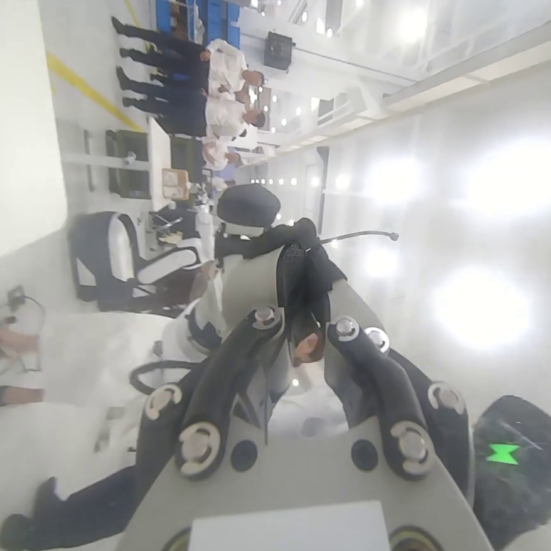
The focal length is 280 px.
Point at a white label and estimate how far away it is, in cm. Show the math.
Location: (336, 546)
Edges: (189, 545), (388, 545)
Apparent size = 388 - 189 = 199 px
Physical size ≈ 3.5 cm
Depth = focal length × physical size / apparent size = 280 × 3.5 / 199 = 4.9 cm
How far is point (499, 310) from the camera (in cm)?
408.8
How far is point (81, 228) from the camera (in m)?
2.05
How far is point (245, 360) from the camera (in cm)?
8.2
